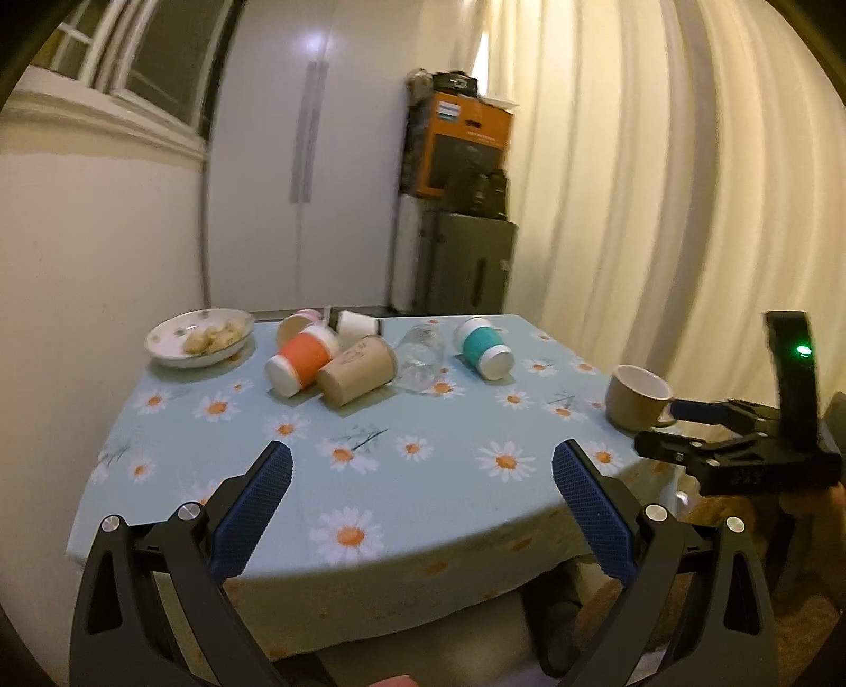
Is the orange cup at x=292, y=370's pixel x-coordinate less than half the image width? Yes.
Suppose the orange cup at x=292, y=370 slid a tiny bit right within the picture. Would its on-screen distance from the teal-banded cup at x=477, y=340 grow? No.
